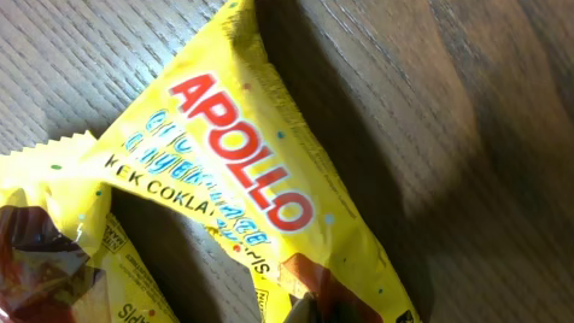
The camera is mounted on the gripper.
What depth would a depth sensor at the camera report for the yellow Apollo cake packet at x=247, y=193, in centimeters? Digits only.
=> 8.6
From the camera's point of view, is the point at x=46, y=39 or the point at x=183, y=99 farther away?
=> point at x=46, y=39
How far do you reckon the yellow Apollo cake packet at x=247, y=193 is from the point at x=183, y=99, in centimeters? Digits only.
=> 2.4
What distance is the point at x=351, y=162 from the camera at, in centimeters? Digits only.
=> 10.1
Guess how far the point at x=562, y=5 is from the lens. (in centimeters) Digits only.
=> 7.7
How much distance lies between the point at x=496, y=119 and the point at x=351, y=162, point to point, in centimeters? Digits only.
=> 3.6
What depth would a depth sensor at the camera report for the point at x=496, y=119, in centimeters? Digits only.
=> 8.8
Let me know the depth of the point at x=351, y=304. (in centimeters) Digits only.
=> 9.2
